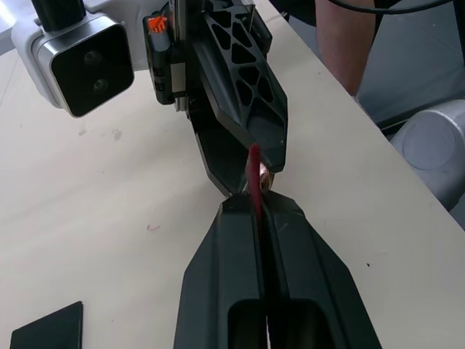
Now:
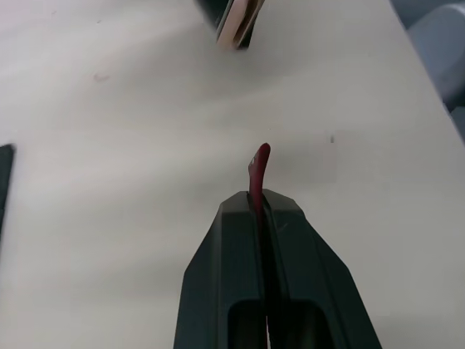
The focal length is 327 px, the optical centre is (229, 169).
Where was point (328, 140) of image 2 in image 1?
[363, 266]
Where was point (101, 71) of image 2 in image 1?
[150, 221]
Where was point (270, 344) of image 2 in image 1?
on the gripper
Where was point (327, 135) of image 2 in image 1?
[361, 262]
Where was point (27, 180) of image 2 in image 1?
[98, 335]
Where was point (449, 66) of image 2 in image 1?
[446, 159]
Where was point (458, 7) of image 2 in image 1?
[437, 112]
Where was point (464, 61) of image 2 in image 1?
[458, 155]
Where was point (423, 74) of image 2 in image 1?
[428, 195]
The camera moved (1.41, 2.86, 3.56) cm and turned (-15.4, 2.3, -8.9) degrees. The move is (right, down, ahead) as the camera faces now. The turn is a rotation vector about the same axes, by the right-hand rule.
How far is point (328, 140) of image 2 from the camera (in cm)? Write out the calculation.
Match in image 1: (363, 266)
Lens distortion: small
With the camera's turn undone = (363, 266) rotated by (15.4, -2.3, 8.9) degrees = (333, 192)
Shift in y = 192 − 140 = 52 px
Pixels from centre = 192 − 169 = 23 px
Depth = (focal length × move down − pixels from centre × move ahead) / shift = (327 × 2.86 − 23 × 3.56) / 52 = (935.22 − 81.88) / 52 = 853.34 / 52 = 16.4 cm
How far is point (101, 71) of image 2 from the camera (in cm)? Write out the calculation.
Match in image 1: (150, 221)
Lens distortion: small
With the camera's turn undone = (150, 221) rotated by (15.4, -2.3, 8.9) degrees = (136, 119)
Shift in y = 119 − 71 = 48 px
Pixels from centre = 119 − 169 = -50 px
Depth = (focal length × move down − pixels from centre × move ahead) / shift = (327 × 2.86 − (-50) × 3.56) / 48 = (935.22 − (-178)) / 48 = 1113.22 / 48 = 23.2 cm
